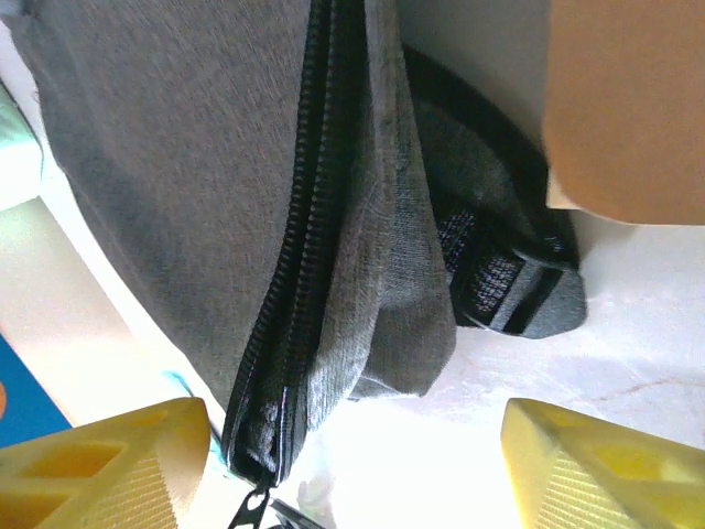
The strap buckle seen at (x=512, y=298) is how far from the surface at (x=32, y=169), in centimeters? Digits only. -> 53.9
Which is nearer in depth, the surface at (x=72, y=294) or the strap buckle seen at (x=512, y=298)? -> strap buckle seen at (x=512, y=298)
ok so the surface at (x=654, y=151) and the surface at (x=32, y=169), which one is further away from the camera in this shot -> surface at (x=32, y=169)
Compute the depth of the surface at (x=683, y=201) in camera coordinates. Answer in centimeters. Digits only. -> 8.9
